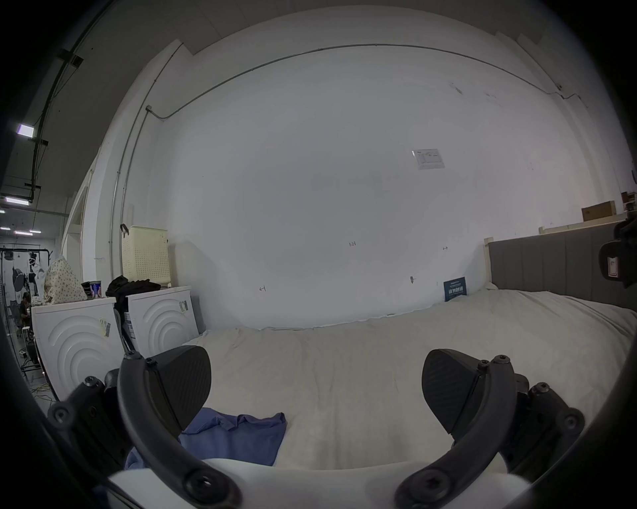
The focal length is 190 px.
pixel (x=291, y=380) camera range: 525 millimetres.
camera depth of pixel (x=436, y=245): 920 millimetres.
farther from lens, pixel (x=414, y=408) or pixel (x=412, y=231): Pixel (x=412, y=231).
